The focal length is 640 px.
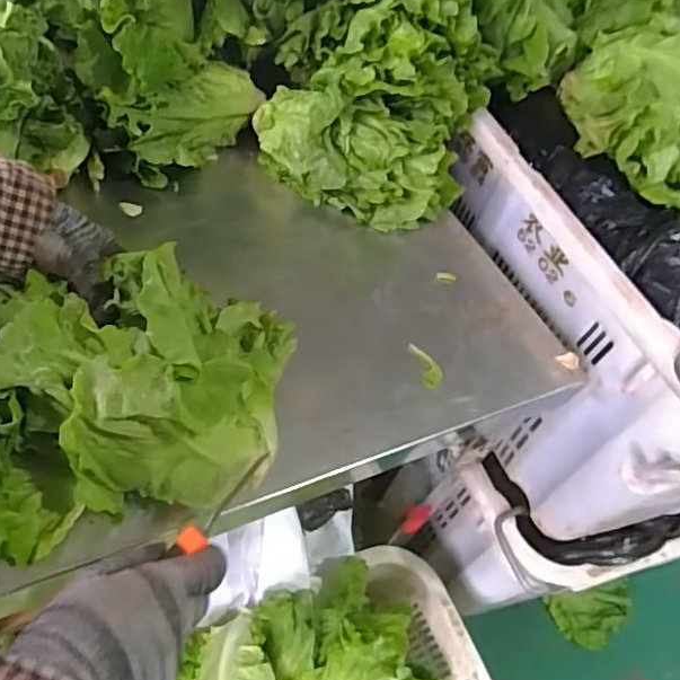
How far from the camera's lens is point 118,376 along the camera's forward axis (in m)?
0.392

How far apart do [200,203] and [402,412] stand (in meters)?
0.304

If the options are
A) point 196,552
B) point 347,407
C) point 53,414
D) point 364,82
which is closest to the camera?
point 196,552

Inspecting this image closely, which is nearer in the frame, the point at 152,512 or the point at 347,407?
the point at 152,512

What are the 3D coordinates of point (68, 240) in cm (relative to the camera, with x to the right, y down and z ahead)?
(-20.6, -7.5, 44.9)

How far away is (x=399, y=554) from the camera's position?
3.112ft

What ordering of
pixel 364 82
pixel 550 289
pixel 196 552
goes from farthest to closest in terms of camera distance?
pixel 550 289 → pixel 364 82 → pixel 196 552

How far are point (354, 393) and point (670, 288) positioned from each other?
0.337 metres

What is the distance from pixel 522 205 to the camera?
2.357 feet

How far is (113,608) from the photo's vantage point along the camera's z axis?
12.90 inches

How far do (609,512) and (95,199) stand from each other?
0.642 meters

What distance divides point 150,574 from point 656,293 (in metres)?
0.548

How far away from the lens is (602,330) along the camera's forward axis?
0.658m

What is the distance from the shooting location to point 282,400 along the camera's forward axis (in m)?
0.544

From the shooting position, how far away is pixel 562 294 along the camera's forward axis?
0.695 m

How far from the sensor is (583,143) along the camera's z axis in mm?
804

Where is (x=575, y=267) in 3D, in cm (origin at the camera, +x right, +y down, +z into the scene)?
(22.5, -7.5, 66.8)

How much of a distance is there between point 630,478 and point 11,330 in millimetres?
595

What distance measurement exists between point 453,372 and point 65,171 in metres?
0.423

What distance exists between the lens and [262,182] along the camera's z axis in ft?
2.310

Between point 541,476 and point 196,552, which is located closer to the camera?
point 196,552

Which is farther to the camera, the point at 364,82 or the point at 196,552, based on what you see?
the point at 364,82

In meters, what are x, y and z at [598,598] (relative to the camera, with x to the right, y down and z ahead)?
(0.490, 0.499, 1.400)
